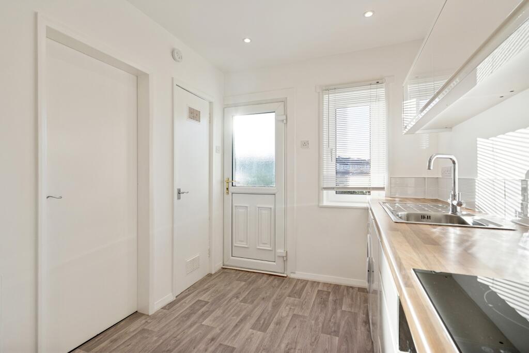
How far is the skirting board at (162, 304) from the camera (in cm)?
207.4
